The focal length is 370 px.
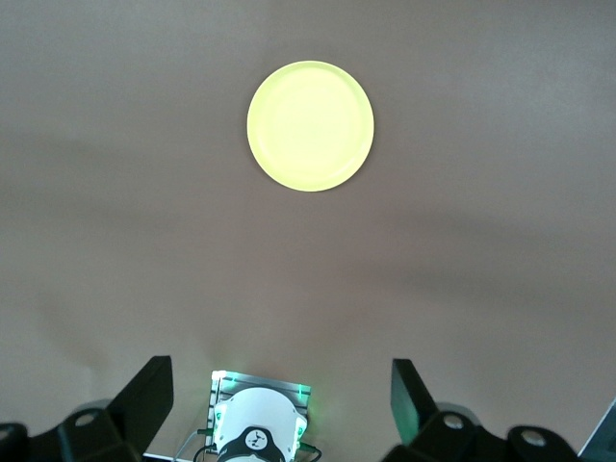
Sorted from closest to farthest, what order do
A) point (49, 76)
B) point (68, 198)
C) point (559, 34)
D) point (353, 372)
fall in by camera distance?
point (559, 34), point (49, 76), point (68, 198), point (353, 372)

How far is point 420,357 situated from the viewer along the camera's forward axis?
2.248ft

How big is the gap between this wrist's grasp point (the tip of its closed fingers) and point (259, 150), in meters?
0.445

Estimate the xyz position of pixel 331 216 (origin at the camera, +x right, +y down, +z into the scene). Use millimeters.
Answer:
(34, -26, 601)

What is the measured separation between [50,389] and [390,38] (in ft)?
2.940

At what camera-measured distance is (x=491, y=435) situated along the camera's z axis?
0.354ft

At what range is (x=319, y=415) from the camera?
74.3 centimetres

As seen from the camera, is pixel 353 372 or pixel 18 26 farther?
pixel 353 372

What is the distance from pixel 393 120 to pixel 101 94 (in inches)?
17.16

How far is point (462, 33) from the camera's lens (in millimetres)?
505

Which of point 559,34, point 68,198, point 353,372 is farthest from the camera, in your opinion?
point 353,372

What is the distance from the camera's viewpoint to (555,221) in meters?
0.589

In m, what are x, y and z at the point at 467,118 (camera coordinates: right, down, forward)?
(0.230, -0.167, 0.543)

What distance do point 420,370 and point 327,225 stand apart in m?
0.334

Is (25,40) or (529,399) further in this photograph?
(529,399)

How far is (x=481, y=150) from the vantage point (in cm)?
55.7

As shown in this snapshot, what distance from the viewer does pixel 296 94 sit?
54.0 centimetres

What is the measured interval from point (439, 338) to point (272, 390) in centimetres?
33.3

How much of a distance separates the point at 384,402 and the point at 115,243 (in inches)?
22.84

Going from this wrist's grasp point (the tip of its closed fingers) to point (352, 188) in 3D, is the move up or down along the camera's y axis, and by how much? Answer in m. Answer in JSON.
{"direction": "up", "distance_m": 0.129}

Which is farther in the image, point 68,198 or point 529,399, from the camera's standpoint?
point 529,399

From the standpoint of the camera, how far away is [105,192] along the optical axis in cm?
60.3

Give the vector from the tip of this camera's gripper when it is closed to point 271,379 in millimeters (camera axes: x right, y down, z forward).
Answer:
(-64, 225, 554)

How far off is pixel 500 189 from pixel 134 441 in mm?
592

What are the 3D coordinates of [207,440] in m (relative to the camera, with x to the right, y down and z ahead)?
(-0.216, 0.436, 0.775)

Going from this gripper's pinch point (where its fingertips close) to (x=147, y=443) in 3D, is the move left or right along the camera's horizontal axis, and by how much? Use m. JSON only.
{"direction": "left", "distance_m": 0.046}

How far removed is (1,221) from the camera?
626 mm
